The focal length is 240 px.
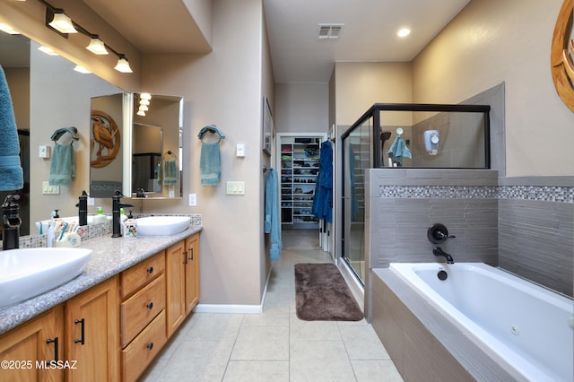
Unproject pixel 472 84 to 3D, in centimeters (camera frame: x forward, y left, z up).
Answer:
(227, -178, 102)

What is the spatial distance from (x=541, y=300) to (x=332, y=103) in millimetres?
3181

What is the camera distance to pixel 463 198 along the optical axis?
203cm

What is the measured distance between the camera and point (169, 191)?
215 centimetres

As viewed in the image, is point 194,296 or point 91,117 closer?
point 91,117

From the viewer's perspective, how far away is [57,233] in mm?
1319

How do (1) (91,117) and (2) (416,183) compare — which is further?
(2) (416,183)

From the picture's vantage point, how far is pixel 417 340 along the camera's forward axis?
1.27m

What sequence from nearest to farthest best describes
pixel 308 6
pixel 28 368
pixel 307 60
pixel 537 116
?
1. pixel 28 368
2. pixel 537 116
3. pixel 308 6
4. pixel 307 60

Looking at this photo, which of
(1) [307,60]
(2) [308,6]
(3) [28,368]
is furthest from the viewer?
(1) [307,60]

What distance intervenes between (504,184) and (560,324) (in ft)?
3.54

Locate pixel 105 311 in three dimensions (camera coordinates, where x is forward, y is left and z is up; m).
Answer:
(1.08, 0.83, -0.55)

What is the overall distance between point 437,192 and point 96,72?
2848 millimetres

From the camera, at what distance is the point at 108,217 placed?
181 centimetres

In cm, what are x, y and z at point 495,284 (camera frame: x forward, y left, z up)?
(169, -149, -67)

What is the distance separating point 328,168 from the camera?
3.67 m

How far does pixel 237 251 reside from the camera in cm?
215

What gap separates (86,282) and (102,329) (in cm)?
29

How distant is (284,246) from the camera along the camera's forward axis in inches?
177

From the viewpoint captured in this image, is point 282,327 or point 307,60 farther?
point 307,60

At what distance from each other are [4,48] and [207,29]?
1334 millimetres

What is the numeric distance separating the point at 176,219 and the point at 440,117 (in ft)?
8.81

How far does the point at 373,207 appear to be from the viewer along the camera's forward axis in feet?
6.57
